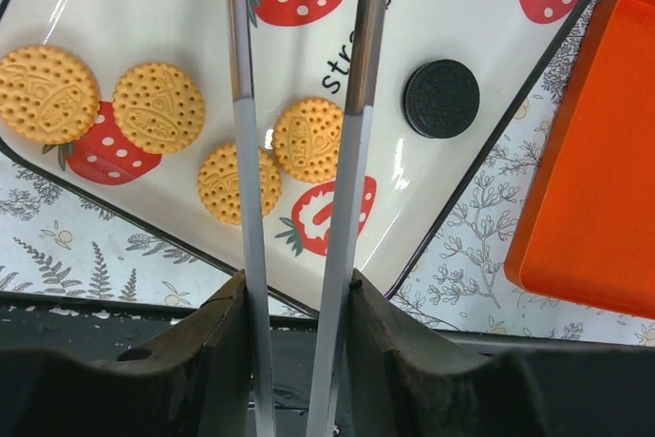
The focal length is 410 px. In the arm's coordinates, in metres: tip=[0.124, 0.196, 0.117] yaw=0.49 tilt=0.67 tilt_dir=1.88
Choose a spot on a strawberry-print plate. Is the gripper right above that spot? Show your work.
Strawberry-print plate: at (498, 33)
Where the gripper would land: (277, 220)
Offset right in the image ≈ 0.139 m
Offset up in the image ≈ 0.113 m
Image right, in the arm's axes = (cos(yaw), sin(yaw)) = (cos(0.49), sin(0.49)) = (0.882, 0.471)
Image up, in the arm's axes = (-sin(yaw), cos(yaw)) = (-0.471, 0.882)
Move = offset right × image right + offset up × image up = 0.139 × (0.882, 0.471) + 0.113 × (-0.471, 0.882) = (0.069, 0.165) m
Target = tip + move = (0.124, 0.196) + (0.069, 0.165) = (0.193, 0.361) m
Distance to move = √(0.069² + 0.165²) = 0.179 m
Lined up (within 0.02 m)? 0.179 ≥ 0.02, so no
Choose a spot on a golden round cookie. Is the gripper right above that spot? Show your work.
Golden round cookie: at (46, 95)
Where the gripper would land: (277, 220)
Offset right in the image ≈ -0.118 m
Offset up in the image ≈ 0.073 m
Image right, in the arm's axes = (cos(yaw), sin(yaw)) = (cos(0.49), sin(0.49)) = (0.882, 0.471)
Image up, in the arm's axes = (-sin(yaw), cos(yaw)) = (-0.471, 0.882)
Move = offset right × image right + offset up × image up = -0.118 × (0.882, 0.471) + 0.073 × (-0.471, 0.882) = (-0.138, 0.009) m
Target = tip + move = (0.124, 0.196) + (-0.138, 0.009) = (-0.014, 0.205) m
Distance to move = √((-0.138)² + 0.009²) = 0.138 m
Lined up (within 0.02 m)? 0.138 ≥ 0.02, so no
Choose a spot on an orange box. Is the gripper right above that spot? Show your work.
Orange box: at (605, 253)
Where the gripper would land: (277, 220)
Offset right in the image ≈ 0.244 m
Offset up in the image ≈ -0.035 m
Image right, in the arm's axes = (cos(yaw), sin(yaw)) = (cos(0.49), sin(0.49)) = (0.882, 0.471)
Image up, in the arm's axes = (-sin(yaw), cos(yaw)) = (-0.471, 0.882)
Move = offset right × image right + offset up × image up = 0.244 × (0.882, 0.471) + (-0.035) × (-0.471, 0.882) = (0.232, 0.084) m
Target = tip + move = (0.124, 0.196) + (0.232, 0.084) = (0.356, 0.280) m
Distance to move = √(0.232² + 0.084²) = 0.247 m
Lined up (within 0.02 m)? 0.247 ≥ 0.02, so no
